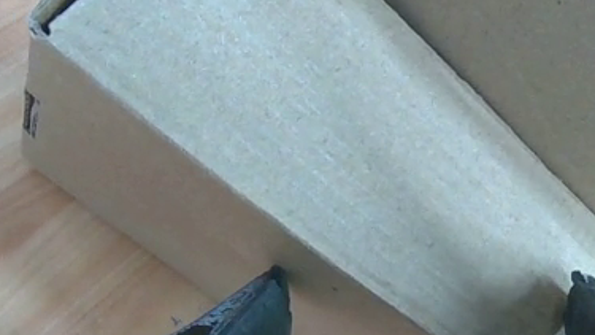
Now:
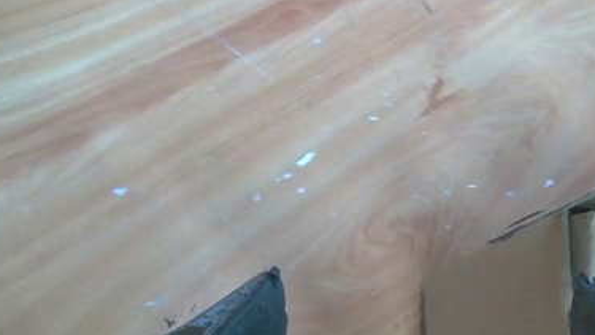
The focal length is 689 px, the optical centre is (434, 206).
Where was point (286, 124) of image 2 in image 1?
hidden
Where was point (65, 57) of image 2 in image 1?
out of view
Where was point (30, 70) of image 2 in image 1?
out of view
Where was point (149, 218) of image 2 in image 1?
out of view
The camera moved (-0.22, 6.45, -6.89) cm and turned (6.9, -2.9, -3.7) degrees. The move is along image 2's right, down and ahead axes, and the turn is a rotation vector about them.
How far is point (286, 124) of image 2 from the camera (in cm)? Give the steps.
Same point in image 1: hidden, so can't triangulate
Depth ≈ 27.4 cm
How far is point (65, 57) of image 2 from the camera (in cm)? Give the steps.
Same point in image 1: out of view, so can't triangulate
Depth ≈ 23.7 cm
